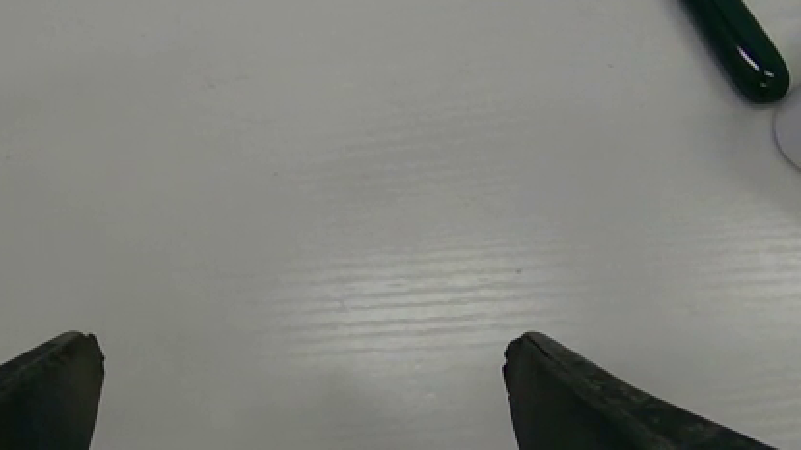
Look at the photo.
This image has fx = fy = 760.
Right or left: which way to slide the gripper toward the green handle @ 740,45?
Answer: Right.
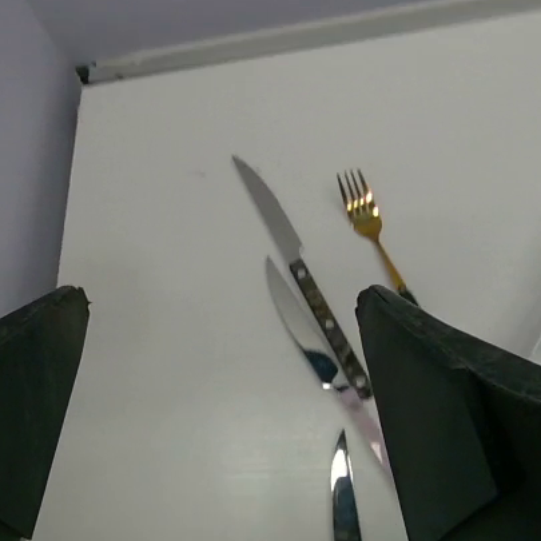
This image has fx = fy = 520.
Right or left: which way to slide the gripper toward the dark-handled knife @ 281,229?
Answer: Right.
